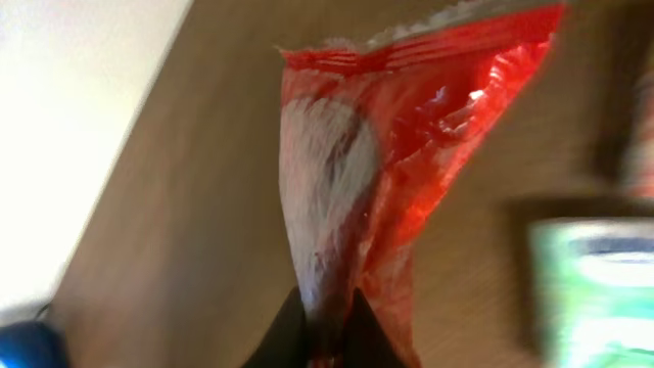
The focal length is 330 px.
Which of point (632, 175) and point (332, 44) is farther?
point (332, 44)

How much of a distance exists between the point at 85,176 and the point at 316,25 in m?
0.352

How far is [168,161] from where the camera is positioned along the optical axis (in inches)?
13.36

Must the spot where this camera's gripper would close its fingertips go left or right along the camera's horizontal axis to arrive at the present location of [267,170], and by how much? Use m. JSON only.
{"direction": "left", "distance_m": 0.045}

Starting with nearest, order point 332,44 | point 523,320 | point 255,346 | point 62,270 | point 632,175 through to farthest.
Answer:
point 632,175, point 523,320, point 332,44, point 255,346, point 62,270

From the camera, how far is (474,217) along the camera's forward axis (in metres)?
0.182

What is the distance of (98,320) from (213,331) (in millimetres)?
220

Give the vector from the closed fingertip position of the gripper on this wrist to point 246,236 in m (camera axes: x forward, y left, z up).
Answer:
(0.181, 0.064, -0.010)

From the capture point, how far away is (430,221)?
19.5 centimetres

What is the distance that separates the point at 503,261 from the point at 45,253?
55.8cm

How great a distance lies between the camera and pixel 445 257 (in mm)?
190

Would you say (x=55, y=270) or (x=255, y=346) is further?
(x=55, y=270)

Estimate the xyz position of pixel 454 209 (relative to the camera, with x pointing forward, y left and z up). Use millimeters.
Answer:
(189, -74, -15)

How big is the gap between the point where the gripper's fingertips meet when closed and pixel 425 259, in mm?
119

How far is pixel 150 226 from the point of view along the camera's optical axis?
1.156 ft

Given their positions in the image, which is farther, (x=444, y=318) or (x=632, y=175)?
(x=444, y=318)

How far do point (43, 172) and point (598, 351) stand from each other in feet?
1.657

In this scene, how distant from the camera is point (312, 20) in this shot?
0.811ft

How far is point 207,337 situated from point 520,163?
0.936ft

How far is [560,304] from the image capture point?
0.159m

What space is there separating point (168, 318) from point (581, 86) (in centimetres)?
37.7

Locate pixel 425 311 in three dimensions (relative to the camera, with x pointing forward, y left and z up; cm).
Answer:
(19.5, -6.0, -7.6)

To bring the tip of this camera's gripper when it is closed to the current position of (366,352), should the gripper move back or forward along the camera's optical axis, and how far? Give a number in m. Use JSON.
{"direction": "back", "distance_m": 0.035}

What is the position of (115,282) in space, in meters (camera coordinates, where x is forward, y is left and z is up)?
(0.388, 0.246, -0.118)

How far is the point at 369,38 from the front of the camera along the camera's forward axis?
0.725 ft

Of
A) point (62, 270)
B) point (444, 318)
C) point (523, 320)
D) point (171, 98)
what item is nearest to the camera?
point (523, 320)

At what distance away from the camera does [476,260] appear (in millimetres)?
181
